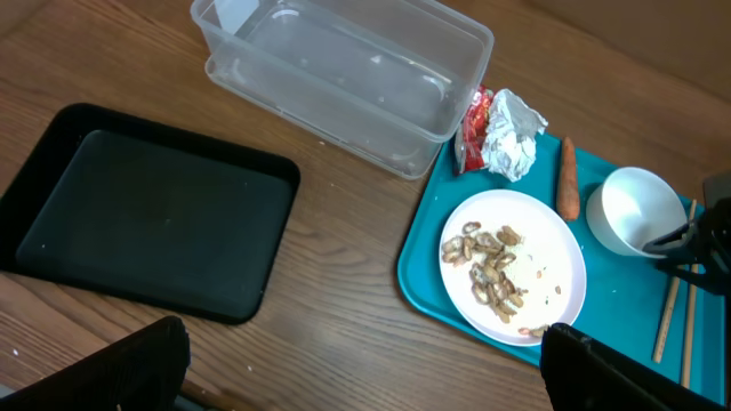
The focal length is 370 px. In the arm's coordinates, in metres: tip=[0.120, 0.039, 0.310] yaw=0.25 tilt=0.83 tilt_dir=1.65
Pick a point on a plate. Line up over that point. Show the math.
Plate: pixel (546, 251)
Where the gripper would land: (307, 344)
Offset right in the picture ≈ 0.286 m
Offset up in the picture ≈ 0.109 m
Picture right, in the arm's axes = (cos(yaw), sin(yaw)) = (cos(0.25), sin(0.25)) = (0.969, 0.247)
Picture up, in the arm's axes = (-sin(yaw), cos(yaw)) = (-0.247, 0.969)
Move = offset right × picture right + offset up × picture up = 0.286 × (0.969, 0.247) + 0.109 × (-0.247, 0.969) = (0.250, 0.176) m
New position = tip + move = (0.120, 0.039) + (0.250, 0.176) = (0.370, 0.215) m
Length of the move = √(0.250² + 0.176²) = 0.306 m
Lined up before moving (within 0.02 m)? 0.306 ≥ 0.02, so no
